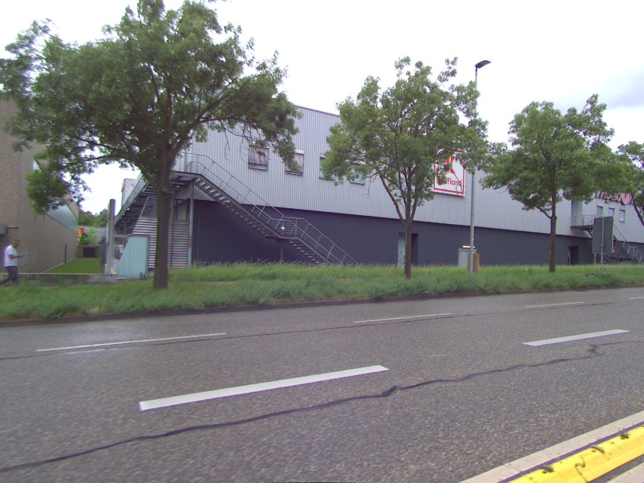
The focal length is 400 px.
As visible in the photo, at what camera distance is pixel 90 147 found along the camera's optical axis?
1356 centimetres

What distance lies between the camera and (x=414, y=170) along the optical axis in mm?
17623

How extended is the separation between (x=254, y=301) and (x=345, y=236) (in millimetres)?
18893

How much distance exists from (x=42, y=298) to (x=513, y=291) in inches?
629

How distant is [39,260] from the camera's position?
3259 centimetres

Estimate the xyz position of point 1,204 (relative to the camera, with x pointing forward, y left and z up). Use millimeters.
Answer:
(21814, 17754, 1971)

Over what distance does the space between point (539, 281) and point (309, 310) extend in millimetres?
12075

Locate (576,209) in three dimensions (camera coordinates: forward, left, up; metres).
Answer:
(45.65, -29.17, 3.54)

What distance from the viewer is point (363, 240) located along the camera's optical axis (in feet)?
100

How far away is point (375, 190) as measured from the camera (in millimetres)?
31009

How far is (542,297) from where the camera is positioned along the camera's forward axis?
44.9ft

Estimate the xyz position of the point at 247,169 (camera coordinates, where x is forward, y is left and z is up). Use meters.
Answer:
(25.76, 4.87, 4.51)

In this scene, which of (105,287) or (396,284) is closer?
(105,287)

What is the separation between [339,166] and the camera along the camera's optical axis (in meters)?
16.8

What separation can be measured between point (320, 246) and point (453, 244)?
13.7m

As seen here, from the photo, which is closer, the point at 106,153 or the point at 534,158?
the point at 106,153

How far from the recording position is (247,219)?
83.1 ft

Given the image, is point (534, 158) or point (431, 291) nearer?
point (431, 291)

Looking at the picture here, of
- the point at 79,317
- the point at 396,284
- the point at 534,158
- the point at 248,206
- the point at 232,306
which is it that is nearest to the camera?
the point at 79,317

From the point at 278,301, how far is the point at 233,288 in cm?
135

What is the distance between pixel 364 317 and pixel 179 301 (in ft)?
16.3

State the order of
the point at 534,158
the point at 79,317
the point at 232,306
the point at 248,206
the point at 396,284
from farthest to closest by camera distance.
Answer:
the point at 248,206 → the point at 534,158 → the point at 396,284 → the point at 232,306 → the point at 79,317

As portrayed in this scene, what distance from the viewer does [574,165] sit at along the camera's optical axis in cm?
1745
